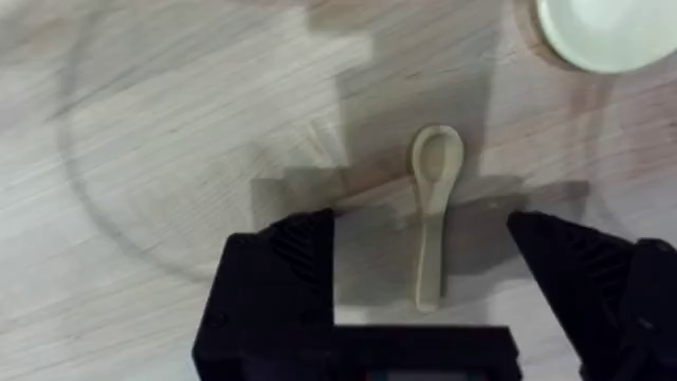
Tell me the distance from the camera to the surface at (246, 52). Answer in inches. About 7.0 in.
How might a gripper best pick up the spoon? The gripper should close gently on opposite sides of the spoon's narrow handle and then lift it.
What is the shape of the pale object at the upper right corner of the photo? The visible part of the pale object has a rounded, curved outline.
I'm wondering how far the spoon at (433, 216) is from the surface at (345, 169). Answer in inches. About 2.2 in.
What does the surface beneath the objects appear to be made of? The surface appears to be made of wood or a wood-effect material.
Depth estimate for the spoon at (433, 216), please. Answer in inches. About 8.3 in.
